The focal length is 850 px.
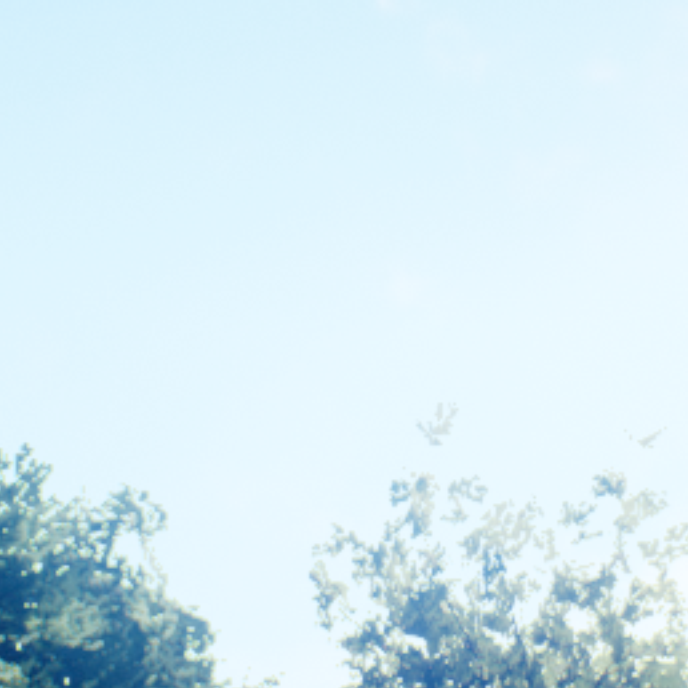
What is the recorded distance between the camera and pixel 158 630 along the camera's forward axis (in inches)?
2237

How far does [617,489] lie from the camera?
27.1 metres

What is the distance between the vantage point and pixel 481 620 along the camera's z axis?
32045 mm

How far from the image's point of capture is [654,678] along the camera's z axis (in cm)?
2347
